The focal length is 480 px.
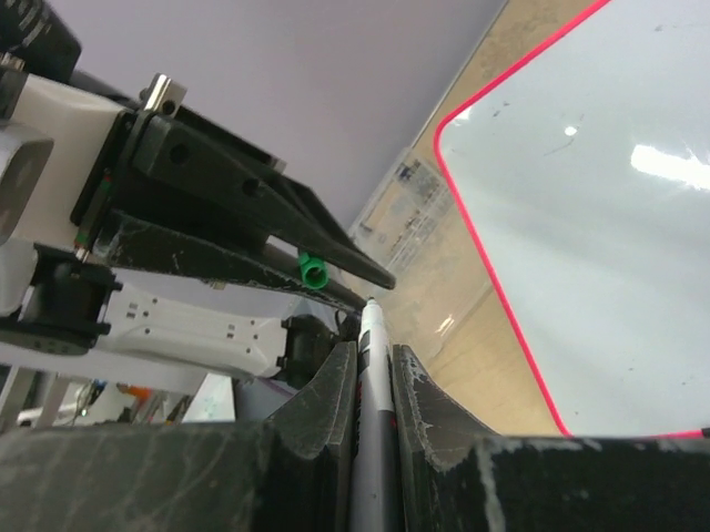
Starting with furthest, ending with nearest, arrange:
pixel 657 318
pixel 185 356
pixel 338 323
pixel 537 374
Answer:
pixel 338 323 > pixel 185 356 > pixel 537 374 > pixel 657 318

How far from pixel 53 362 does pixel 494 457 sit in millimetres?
1068

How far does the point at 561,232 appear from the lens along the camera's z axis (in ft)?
1.164

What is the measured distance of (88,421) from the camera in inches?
60.29

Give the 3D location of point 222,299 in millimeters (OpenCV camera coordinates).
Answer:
(-235, 61, 873)

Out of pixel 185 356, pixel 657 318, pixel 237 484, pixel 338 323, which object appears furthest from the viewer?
pixel 338 323

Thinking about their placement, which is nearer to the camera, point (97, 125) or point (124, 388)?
point (97, 125)

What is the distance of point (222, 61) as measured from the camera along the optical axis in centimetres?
68.7

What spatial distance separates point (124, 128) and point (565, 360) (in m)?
0.339

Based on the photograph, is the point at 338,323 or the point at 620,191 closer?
the point at 620,191

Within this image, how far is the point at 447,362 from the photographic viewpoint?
567 mm

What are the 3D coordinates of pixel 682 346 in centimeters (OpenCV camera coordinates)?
(22.4, 5.5, 31.2)

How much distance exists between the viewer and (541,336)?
0.382 m

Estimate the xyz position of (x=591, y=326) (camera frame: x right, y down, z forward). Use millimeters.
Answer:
(180, 46, 353)

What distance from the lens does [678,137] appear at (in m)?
0.290

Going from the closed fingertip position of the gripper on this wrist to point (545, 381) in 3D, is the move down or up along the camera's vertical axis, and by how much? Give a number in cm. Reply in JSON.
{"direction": "down", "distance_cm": 6.8}

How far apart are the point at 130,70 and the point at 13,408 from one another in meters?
0.885

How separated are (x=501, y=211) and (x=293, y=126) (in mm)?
471

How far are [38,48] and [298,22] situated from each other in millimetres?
547

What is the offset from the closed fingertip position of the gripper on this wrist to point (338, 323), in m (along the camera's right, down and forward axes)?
(-0.030, 0.057, 0.575)

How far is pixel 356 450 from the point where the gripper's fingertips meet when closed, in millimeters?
53

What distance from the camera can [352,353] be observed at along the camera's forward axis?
128mm

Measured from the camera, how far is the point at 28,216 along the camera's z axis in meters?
0.180

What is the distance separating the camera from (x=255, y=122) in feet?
2.444

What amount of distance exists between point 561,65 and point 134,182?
0.954 feet

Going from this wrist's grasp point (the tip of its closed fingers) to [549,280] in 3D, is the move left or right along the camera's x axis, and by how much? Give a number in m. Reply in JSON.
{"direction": "right", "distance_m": 0.146}
